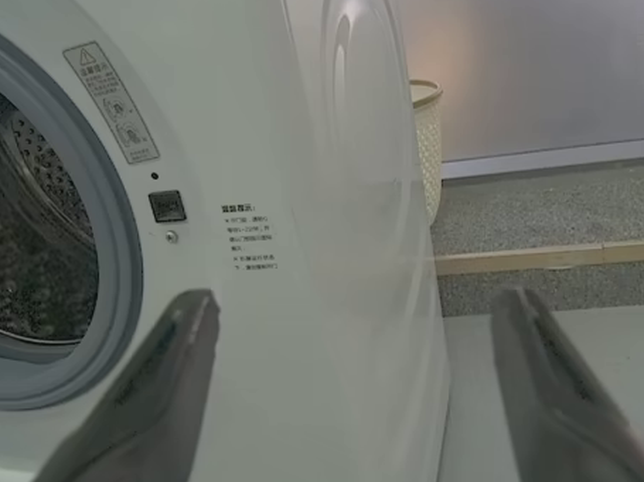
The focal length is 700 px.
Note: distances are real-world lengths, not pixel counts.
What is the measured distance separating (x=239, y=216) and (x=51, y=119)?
14.2cm

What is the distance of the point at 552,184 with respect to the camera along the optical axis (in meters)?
1.324

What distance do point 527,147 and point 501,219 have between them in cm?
23.8

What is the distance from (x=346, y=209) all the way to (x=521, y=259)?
0.656m

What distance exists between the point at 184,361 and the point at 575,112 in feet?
4.498

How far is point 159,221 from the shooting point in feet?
1.581

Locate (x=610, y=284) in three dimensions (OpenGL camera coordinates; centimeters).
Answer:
(45.6, -6.9, -108.9)

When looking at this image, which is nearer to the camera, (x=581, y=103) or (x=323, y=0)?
(x=323, y=0)

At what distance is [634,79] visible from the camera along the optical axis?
1286 mm

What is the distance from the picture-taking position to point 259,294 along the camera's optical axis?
465 mm

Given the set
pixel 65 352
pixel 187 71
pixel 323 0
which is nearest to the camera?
pixel 187 71

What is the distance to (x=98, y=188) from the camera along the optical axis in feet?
1.568

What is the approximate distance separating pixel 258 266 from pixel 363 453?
6.87 inches

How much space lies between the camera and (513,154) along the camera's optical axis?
1395 millimetres

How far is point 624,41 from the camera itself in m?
1.260

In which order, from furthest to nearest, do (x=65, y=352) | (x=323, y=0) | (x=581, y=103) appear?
(x=581, y=103), (x=65, y=352), (x=323, y=0)

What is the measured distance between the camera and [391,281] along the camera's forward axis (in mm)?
659

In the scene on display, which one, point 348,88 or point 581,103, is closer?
point 348,88

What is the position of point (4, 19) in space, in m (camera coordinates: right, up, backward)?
(-0.201, 0.141, -0.443)

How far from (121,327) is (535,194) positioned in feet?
3.104

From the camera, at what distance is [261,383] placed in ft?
1.639

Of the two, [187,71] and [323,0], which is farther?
[323,0]

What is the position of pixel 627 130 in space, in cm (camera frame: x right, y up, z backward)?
(59.7, 21.6, -132.8)
